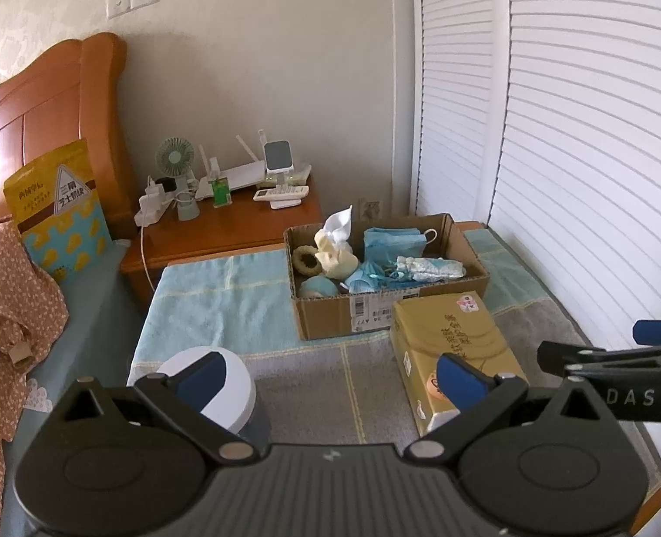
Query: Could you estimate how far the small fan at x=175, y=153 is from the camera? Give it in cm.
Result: It's roughly 68.9 centimetres from the lens.
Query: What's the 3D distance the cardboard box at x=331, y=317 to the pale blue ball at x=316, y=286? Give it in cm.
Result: ~4.0 centimetres
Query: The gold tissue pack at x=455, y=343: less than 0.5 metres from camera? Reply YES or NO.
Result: YES
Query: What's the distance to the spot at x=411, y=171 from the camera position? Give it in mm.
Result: Maybe 1026 millimetres.
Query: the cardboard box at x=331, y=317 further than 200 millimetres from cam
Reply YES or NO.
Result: YES
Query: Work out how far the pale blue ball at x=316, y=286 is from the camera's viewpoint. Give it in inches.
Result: About 14.1 inches.
